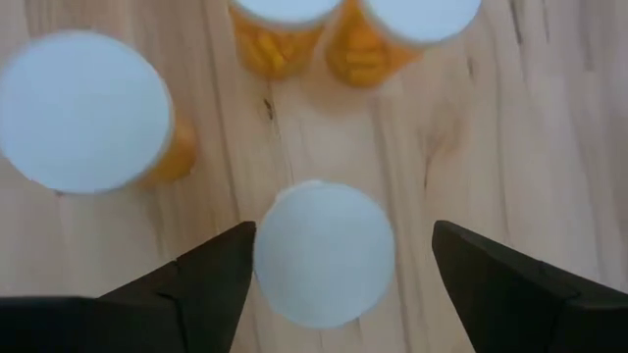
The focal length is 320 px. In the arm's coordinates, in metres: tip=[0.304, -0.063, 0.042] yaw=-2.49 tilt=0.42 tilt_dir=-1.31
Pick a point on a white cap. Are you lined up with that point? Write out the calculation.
White cap: pixel (324, 254)
Spot straight below the gripper: (345, 231)
Offset right in the image: about -0.010 m
Offset up in the image: about -0.005 m
Image right, in the arm's axes = (cos(yaw), sin(yaw)) = (cos(-2.49), sin(-2.49)) = (-0.795, -0.606)
Image up, in the arm's axes = (-sin(yaw), cos(yaw)) = (0.606, -0.795)
Move = offset right * image right + offset up * image up = -0.010 * (-0.795, -0.606) + (-0.005) * (0.606, -0.795) = (0.005, 0.010) m
New position = tip + move = (0.304, -0.063) + (0.005, 0.010) = (0.309, -0.053) m
Distance to move = sqrt(0.005^2 + 0.010^2) = 0.011 m
Lined up (within 0.02 m)? 0.011 < 0.02, so yes
